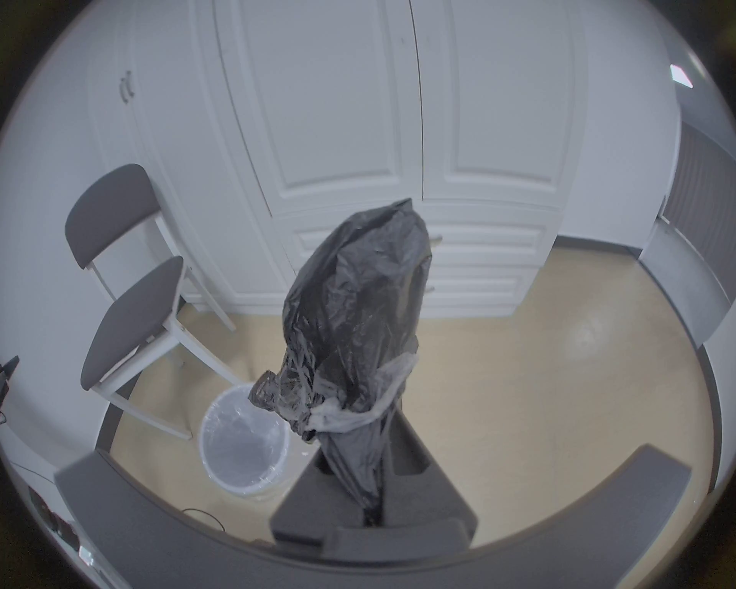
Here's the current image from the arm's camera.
1. Of the surface at (263, 266) and the surface at (461, 454), which lies nearer to the camera? Reply in plain English.
The surface at (461, 454) is closer.
2. Between the surface at (518, 444) and the surface at (239, 308), what's the distance? Reply in plain English.
The distance is about 1196 millimetres.
3. For this image, determine the depth of the surface at (217, 366). Reply in plain English.
I'd say 444 millimetres.
4. which is nearer, the surface at (255, 208) or the surface at (239, 308)
Reply in plain English.
The surface at (255, 208), it seems.
